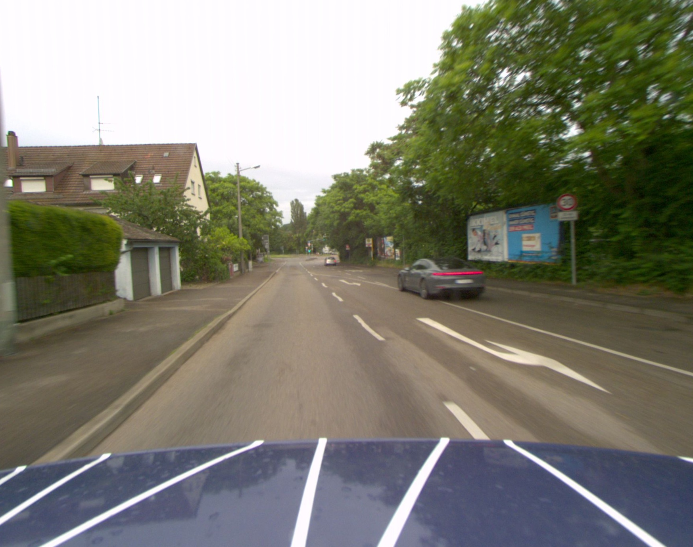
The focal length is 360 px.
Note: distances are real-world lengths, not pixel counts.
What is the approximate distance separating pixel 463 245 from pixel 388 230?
15338 millimetres

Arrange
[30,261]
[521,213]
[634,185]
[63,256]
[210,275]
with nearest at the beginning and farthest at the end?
[30,261], [63,256], [634,185], [521,213], [210,275]

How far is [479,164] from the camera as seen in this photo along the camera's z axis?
1455cm

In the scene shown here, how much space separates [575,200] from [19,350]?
1541cm

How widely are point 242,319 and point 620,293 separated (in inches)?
428

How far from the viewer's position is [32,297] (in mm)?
6275

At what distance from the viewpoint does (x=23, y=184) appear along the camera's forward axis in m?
25.4

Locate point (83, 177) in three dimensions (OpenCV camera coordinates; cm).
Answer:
(-2113, -765, 2719)

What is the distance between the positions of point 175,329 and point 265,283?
14.5 meters

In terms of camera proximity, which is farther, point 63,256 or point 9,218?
point 63,256

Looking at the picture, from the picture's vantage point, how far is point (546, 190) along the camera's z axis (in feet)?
46.1

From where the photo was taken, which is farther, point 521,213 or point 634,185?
point 521,213

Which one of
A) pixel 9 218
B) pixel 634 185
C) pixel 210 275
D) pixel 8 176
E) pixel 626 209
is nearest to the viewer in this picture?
pixel 9 218

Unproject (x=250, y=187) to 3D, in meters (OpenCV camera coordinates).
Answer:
(-14.27, -12.62, 51.39)

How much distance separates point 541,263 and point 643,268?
4461 millimetres

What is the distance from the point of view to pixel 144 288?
14038mm

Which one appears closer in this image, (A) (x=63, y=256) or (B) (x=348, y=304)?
(A) (x=63, y=256)

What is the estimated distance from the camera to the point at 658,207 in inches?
421

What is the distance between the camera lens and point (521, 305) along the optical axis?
11585mm

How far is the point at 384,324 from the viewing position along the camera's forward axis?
8.79 meters

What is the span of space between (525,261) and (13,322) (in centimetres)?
1710

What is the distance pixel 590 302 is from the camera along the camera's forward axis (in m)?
10.6

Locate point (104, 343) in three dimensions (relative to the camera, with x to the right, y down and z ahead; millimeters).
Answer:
(-4536, 1300, 6491)
